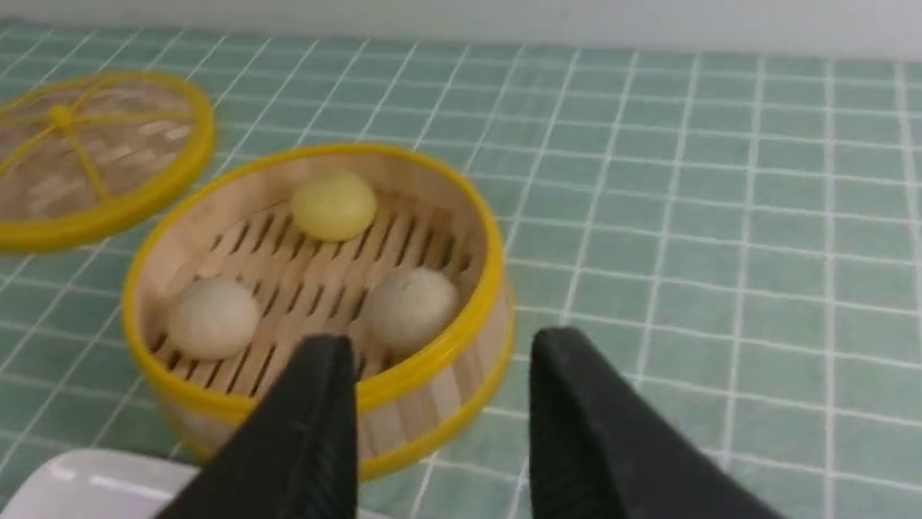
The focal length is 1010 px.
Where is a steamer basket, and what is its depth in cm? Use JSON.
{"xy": [226, 236], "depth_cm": 67.7}
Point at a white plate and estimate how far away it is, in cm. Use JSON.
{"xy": [97, 487], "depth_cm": 54.6}
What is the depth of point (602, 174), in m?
0.710
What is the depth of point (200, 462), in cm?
56.2
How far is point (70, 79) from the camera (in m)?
0.966
